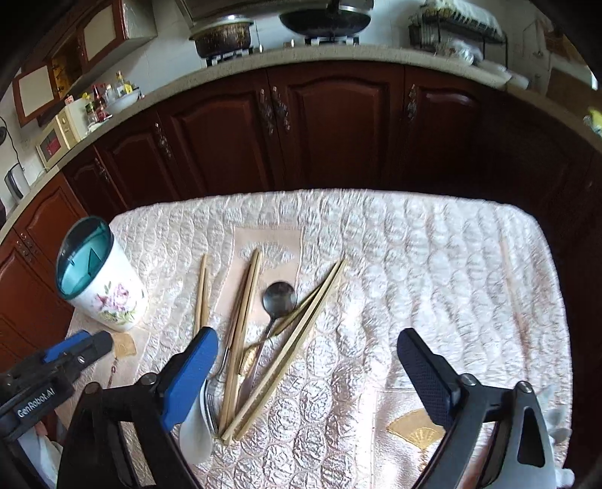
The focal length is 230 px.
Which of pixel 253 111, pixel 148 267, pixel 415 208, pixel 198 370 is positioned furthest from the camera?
pixel 253 111

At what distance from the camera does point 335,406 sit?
187 mm

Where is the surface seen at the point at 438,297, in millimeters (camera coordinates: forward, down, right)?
(239, 35, 159)

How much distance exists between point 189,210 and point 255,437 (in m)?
0.329

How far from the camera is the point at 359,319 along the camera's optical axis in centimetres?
24.4

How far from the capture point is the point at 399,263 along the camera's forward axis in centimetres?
26.7

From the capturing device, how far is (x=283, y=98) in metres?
0.551

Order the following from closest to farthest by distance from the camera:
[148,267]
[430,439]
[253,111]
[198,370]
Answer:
[198,370] → [430,439] → [148,267] → [253,111]

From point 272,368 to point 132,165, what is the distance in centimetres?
98.2

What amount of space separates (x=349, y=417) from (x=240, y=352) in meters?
0.129

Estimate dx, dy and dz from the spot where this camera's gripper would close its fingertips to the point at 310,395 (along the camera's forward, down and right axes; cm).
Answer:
(6.8, 8.5, 0.6)

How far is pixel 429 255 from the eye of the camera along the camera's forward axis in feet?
0.852

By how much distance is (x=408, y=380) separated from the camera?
0.189 meters

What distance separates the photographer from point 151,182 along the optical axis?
2.543 ft

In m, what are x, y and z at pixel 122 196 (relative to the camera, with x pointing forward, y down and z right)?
(0.814, -0.338, -0.857)

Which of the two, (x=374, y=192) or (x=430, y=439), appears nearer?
(x=430, y=439)

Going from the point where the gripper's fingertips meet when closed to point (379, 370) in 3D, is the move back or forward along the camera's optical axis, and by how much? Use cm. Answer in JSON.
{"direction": "forward", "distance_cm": 7.3}

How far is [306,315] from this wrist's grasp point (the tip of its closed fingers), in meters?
0.117

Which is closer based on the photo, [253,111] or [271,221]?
[271,221]

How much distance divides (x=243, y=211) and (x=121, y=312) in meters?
0.227

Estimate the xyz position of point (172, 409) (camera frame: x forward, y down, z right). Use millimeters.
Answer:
(61, 50, -46)

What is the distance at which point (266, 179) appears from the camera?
0.786m

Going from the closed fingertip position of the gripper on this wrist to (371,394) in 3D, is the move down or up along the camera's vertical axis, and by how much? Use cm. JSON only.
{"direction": "down", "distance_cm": 8.3}

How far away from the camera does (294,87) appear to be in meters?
0.524

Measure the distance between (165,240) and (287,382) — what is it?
0.977 ft

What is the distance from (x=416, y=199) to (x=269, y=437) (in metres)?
0.326
